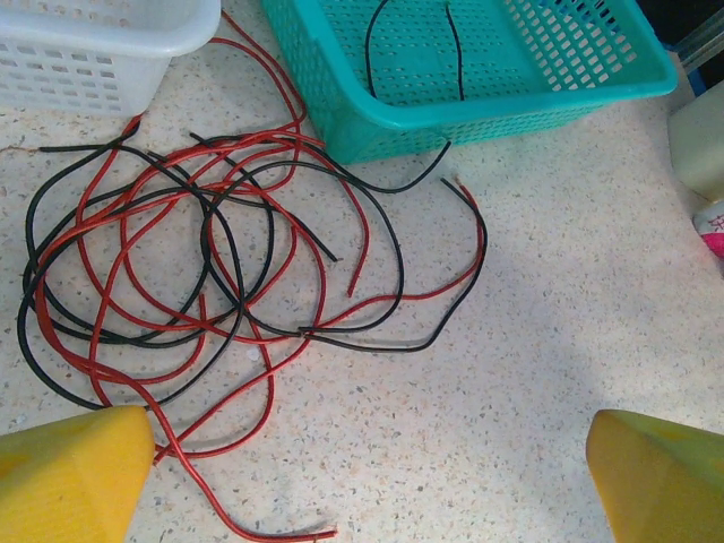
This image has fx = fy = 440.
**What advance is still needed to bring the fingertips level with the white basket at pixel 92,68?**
approx. 17.4 cm

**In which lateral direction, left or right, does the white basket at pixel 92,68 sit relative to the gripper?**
left

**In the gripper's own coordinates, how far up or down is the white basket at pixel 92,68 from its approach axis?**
6.4 cm up

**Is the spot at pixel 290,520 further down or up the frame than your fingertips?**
down

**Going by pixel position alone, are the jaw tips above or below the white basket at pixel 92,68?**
below

